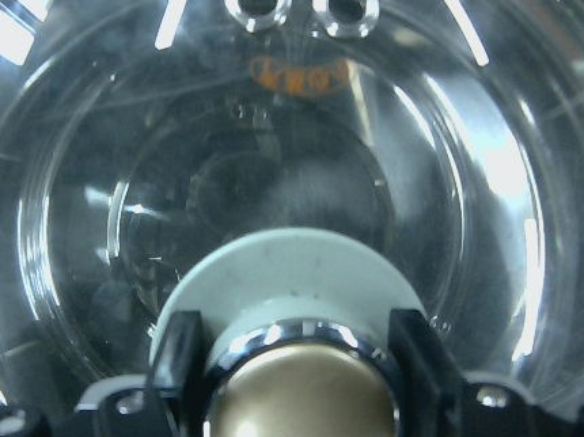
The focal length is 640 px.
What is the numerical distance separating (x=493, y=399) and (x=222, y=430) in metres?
0.05

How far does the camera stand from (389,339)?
0.15 m

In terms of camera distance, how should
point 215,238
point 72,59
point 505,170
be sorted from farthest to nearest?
1. point 215,238
2. point 505,170
3. point 72,59

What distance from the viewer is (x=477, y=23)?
185 millimetres

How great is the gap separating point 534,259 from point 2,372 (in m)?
0.18

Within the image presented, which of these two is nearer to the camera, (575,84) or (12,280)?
(575,84)

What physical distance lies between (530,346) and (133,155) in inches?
5.72

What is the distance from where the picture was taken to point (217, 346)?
139 millimetres

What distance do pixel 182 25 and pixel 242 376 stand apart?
112mm

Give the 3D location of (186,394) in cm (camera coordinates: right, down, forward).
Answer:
(-2.1, 3.5, 12.7)

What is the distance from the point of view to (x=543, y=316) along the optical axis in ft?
0.69

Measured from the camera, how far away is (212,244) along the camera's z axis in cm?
23.3

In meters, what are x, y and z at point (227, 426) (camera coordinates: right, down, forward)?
(-0.013, 0.042, 0.130)

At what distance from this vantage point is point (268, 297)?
0.14 m

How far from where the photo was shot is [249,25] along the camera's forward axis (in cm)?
19.2

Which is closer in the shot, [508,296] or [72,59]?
[72,59]

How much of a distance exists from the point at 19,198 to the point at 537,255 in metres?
0.17

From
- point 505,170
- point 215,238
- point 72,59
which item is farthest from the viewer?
point 215,238

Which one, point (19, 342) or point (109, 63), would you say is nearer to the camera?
point (109, 63)

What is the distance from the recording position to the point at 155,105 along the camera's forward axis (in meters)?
0.21

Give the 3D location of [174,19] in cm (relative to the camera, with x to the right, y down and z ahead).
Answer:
(-3.5, -6.0, 18.8)

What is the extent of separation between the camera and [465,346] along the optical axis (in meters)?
0.22

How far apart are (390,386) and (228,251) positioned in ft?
0.15
